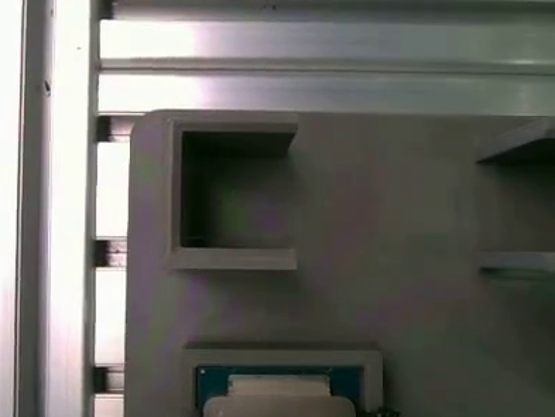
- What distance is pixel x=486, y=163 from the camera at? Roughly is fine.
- 0.18 m
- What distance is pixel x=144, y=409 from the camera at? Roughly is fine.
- 0.17 m
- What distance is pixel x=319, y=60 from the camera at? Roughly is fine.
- 0.18 m
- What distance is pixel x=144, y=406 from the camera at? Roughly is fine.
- 0.17 m
